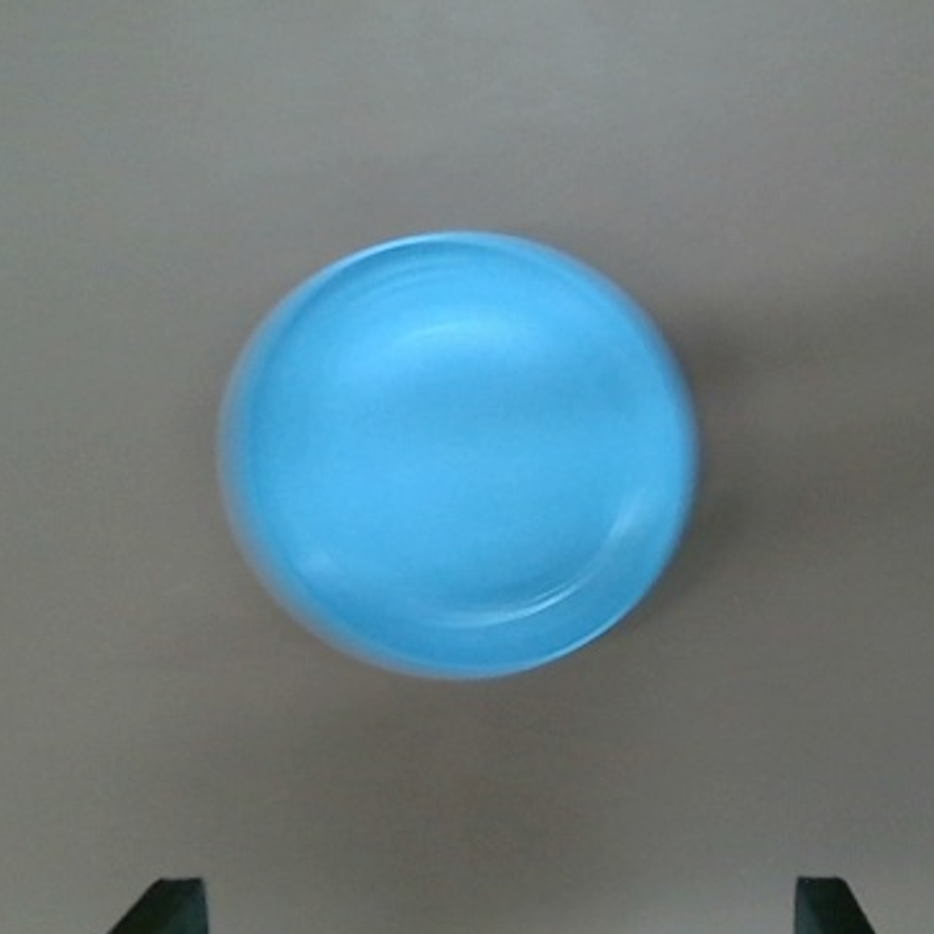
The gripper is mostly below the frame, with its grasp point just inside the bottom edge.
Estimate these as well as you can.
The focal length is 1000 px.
With respect to the gripper, is the round shallow medium-blue plate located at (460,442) located on the left or on the right?
left
Along the direction of approach, how far does the round shallow medium-blue plate lie ahead of the tips?
28.6 centimetres
Seen from my wrist camera, is the round shallow medium-blue plate above or below my line, and how far?
up 7.4 centimetres
